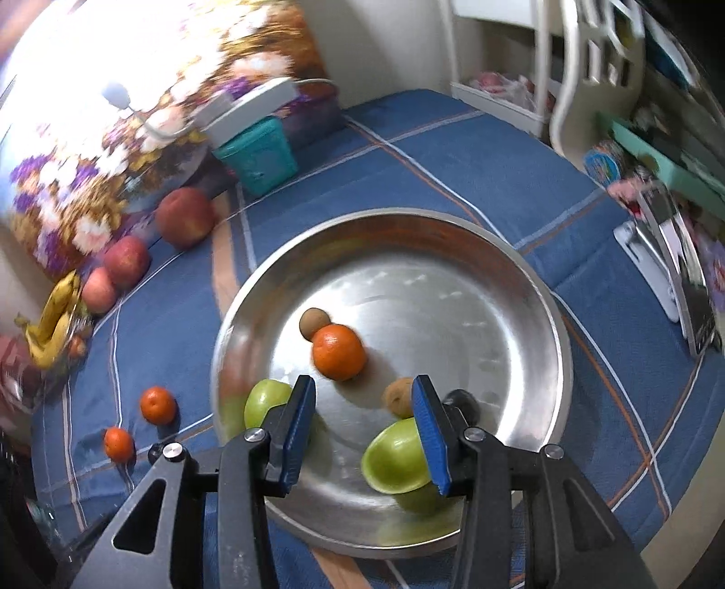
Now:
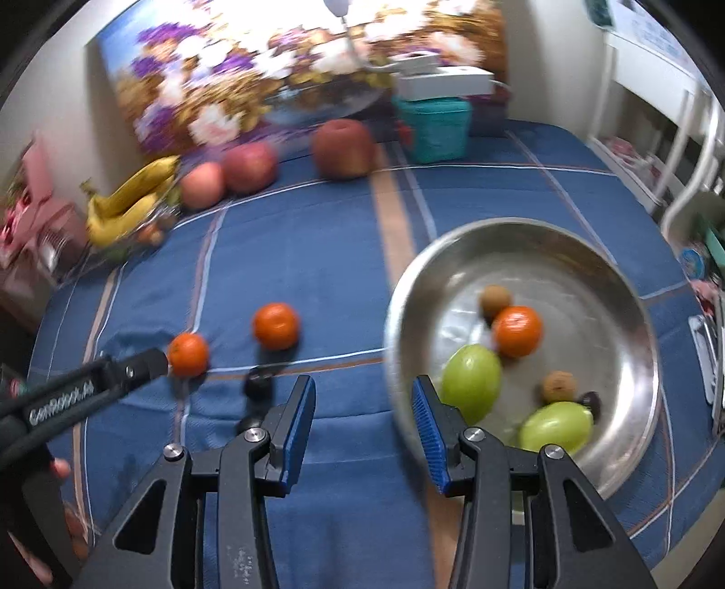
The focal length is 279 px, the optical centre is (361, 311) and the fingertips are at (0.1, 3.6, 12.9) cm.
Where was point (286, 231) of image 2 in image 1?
[155, 316]
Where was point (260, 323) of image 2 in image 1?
[143, 407]
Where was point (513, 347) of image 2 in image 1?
[334, 369]
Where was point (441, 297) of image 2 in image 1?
[261, 340]
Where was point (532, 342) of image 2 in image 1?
[353, 357]
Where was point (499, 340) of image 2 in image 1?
[317, 367]
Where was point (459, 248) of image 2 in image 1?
[267, 285]
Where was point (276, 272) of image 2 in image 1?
[155, 355]
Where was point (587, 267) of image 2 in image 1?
[431, 238]
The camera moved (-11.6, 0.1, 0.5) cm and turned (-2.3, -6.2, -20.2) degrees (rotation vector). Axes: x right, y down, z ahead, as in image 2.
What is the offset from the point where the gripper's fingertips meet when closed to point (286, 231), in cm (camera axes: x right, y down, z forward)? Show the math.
Match in image 1: (155, 316)
Lens distortion: too large to triangulate
Depth ≈ 27.9 cm
Right of the camera ≈ -7.9 cm
Down from the camera ≈ -8.4 cm
Offset = (right, down, depth) - fingertips = (-7.9, -8.4, 27.9) - (0.1, 3.6, 12.9) = (-8.0, -12.0, 15.0) cm
Between the fingers? no
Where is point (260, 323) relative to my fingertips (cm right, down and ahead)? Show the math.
Match in image 1: (143, 407)
Lens distortion: too large to triangulate
Depth ≈ 20.0 cm
Right of the camera ≈ -7.6 cm
Down from the camera ≈ 0.9 cm
Offset = (right, down, depth) - fingertips = (-7.6, 0.9, 20.0) - (0.1, 3.6, 12.9) = (-7.7, -2.7, 7.1) cm
Between the fingers? no
